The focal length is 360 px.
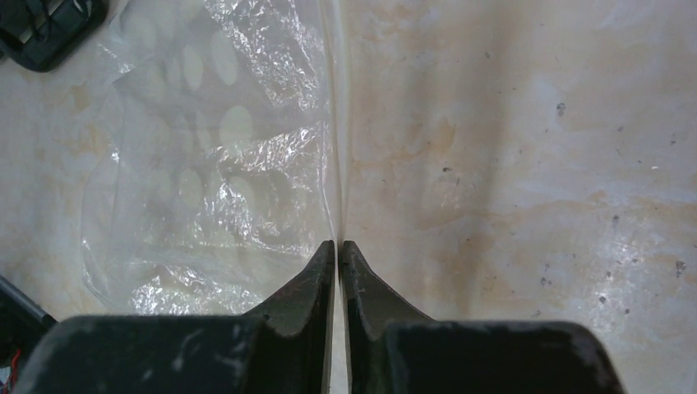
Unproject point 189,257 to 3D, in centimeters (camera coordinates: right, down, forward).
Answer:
(-12.6, 4.6, 28.0)

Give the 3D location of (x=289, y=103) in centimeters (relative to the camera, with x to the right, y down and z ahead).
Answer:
(-3.8, -6.2, 23.1)

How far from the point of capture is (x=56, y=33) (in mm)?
319

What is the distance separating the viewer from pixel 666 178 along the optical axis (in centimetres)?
15.0

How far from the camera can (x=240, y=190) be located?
0.826 ft

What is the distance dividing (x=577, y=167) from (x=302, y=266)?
6.46 inches

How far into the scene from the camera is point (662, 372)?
0.154 m

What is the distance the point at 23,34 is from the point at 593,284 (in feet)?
1.670

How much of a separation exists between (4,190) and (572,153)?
580 mm

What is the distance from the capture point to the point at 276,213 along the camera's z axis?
23.9cm

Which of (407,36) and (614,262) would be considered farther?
(407,36)

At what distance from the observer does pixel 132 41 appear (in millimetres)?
302

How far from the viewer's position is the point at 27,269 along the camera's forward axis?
0.408 meters

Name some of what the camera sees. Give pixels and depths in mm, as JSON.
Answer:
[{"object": "whitish zipper", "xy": [339, 124], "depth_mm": 218}]

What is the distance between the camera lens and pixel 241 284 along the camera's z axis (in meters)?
0.258

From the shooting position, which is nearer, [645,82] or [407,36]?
[645,82]

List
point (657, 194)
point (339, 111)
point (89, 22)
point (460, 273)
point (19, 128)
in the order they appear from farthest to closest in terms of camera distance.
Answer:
point (19, 128)
point (89, 22)
point (339, 111)
point (460, 273)
point (657, 194)

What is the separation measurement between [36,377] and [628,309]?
20.2 cm
